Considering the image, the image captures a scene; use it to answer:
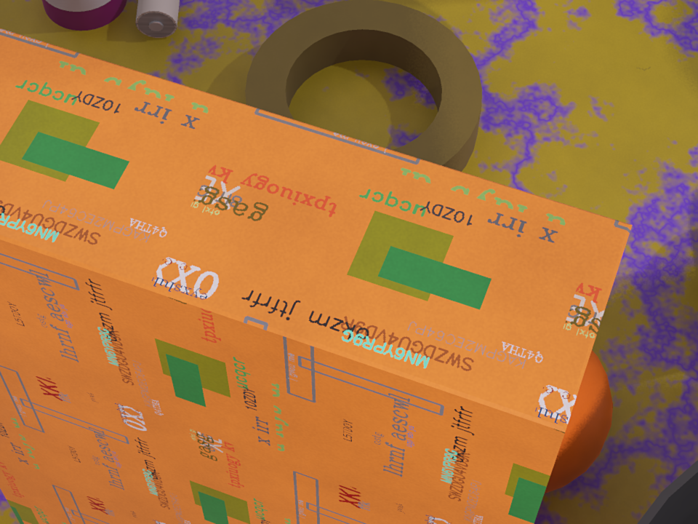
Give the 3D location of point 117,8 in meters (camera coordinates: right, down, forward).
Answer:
(-0.120, -0.132, 0.722)

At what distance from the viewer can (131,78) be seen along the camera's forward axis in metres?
0.359

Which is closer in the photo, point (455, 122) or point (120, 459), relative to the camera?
point (120, 459)

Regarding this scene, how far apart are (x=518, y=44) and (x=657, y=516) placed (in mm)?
314

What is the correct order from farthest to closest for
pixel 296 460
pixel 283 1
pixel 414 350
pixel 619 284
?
pixel 283 1 > pixel 619 284 > pixel 296 460 > pixel 414 350

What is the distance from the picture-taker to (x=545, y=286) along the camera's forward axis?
0.328 metres

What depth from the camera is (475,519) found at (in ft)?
1.218

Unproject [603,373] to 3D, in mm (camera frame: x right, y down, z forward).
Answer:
(104, 45, 564)

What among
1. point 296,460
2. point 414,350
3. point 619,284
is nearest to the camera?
point 414,350

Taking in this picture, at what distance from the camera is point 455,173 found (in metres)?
0.344

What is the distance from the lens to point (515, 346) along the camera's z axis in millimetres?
319

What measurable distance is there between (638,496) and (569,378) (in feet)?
0.969

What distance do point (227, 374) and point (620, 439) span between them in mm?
298

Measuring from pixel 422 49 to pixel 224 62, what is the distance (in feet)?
0.340

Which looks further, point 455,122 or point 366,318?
point 455,122

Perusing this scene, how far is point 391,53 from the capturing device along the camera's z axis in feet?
2.309

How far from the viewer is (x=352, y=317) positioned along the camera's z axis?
1.060ft

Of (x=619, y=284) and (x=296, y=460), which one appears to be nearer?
(x=296, y=460)

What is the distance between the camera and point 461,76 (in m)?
0.677

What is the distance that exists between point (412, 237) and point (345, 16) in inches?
15.00

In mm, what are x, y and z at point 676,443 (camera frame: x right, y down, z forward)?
(143, 79, 605)

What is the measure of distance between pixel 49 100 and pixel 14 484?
0.199 meters

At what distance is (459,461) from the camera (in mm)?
344
